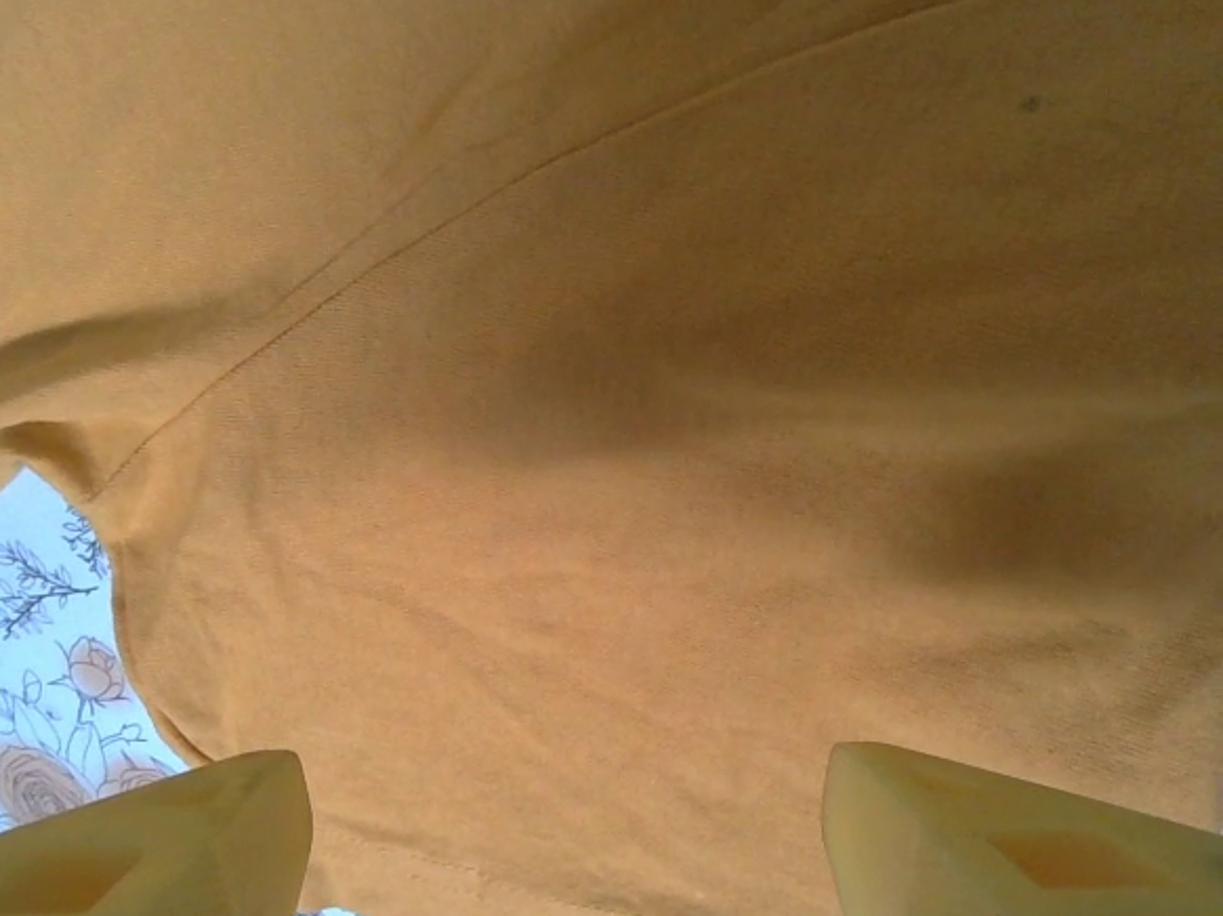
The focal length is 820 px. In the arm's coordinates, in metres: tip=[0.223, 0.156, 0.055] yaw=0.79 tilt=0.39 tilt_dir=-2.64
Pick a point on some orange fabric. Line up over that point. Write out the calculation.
Orange fabric: pixel (589, 393)
Spot straight below the gripper: (661, 612)
Gap right in the picture ≈ -0.011 m
Gap up in the picture ≈ 0.035 m
Picture right, in the arm's axes = (cos(yaw), sin(yaw)) = (cos(0.79), sin(0.79)) = (0.704, 0.710)
Picture up, in the arm's axes = (-sin(yaw), cos(yaw)) = (-0.710, 0.704)
Move = gap right * picture right + gap up * picture up = -0.011 * (0.704, 0.710) + 0.035 * (-0.710, 0.704) = (-0.033, 0.017) m
New position = tip + move = (0.223, 0.156) + (-0.033, 0.017) = (0.190, 0.173) m
Length of the move = sqrt((-0.033)^2 + 0.017^2) = 0.037 m
Already lined up (within 0.02 m)? 0.037 >= 0.02, so no
